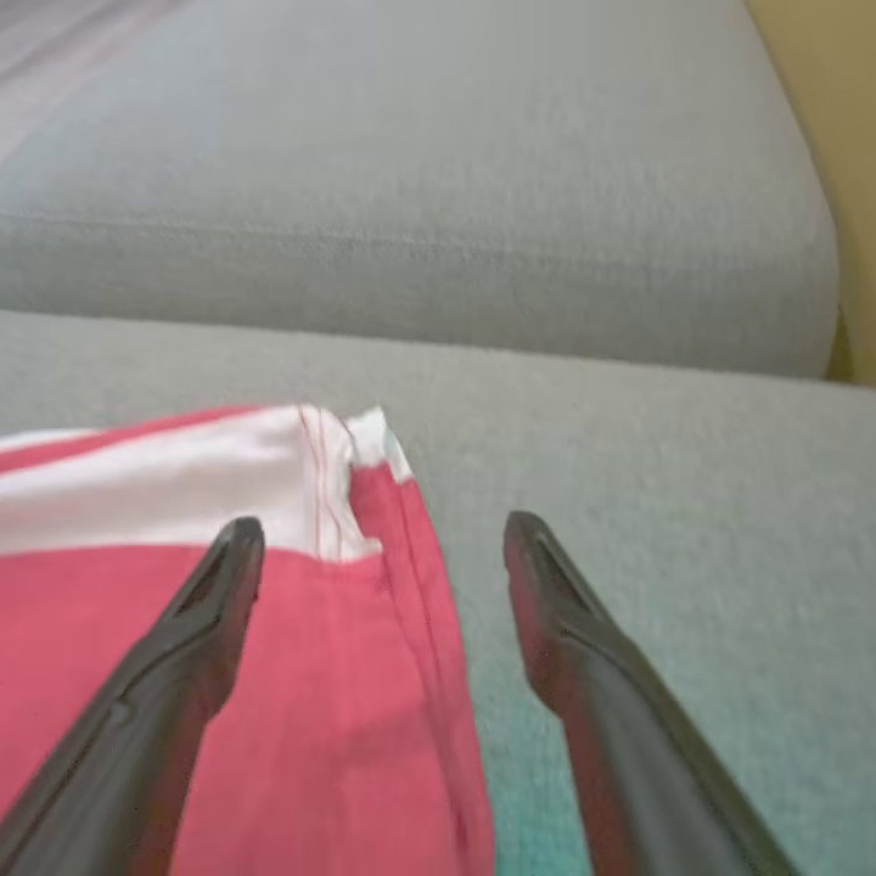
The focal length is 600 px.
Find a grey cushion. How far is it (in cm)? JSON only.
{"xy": [464, 172], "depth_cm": 32.4}
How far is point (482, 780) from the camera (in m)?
0.116
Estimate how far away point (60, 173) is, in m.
0.372
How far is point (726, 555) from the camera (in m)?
0.150
